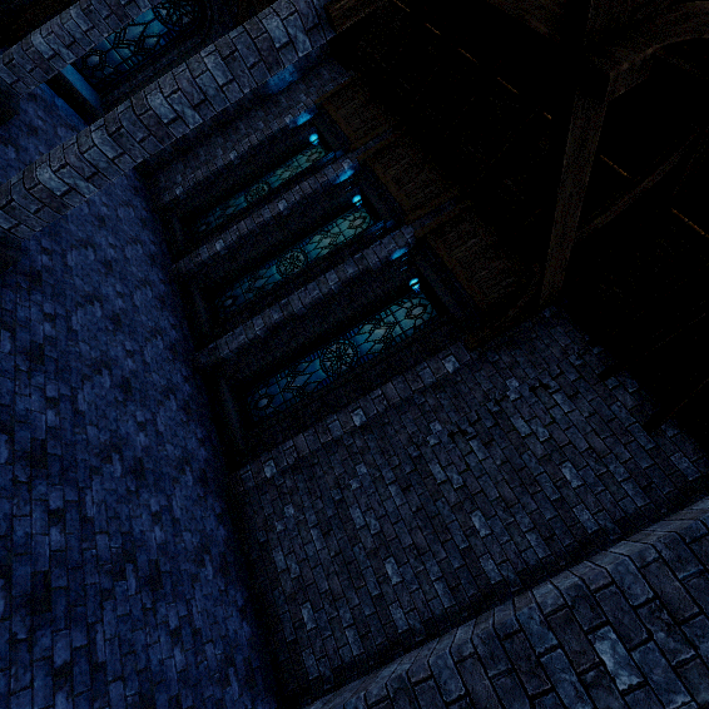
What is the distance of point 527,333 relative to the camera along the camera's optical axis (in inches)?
277

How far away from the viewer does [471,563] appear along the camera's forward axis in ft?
20.0

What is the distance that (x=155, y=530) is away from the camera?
5.78 m

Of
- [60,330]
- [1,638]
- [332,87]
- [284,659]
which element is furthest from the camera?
[332,87]

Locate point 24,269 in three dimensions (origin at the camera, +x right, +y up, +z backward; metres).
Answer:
(-4.96, 1.29, -6.04)

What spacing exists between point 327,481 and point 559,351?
461 centimetres

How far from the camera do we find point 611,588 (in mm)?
2914

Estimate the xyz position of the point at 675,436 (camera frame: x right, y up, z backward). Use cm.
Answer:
(467, -118, -583)

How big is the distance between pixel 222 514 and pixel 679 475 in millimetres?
7223

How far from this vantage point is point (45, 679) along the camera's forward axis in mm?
3766

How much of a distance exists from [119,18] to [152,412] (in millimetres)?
6886

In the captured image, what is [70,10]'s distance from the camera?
6.61 m

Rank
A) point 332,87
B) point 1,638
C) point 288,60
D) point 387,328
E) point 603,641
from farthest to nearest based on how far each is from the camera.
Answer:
1. point 332,87
2. point 387,328
3. point 288,60
4. point 1,638
5. point 603,641

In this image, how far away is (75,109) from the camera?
10.6m

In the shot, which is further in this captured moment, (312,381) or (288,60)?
(312,381)

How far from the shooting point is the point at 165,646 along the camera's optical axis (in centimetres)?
501

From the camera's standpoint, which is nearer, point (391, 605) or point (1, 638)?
point (1, 638)

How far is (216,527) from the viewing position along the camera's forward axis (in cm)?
699

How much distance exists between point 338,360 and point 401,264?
248 centimetres

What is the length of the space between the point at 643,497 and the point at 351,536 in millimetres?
4377

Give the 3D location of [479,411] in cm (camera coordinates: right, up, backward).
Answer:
(213, -95, -684)

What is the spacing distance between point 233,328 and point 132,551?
209 inches

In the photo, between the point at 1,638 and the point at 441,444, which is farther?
the point at 441,444
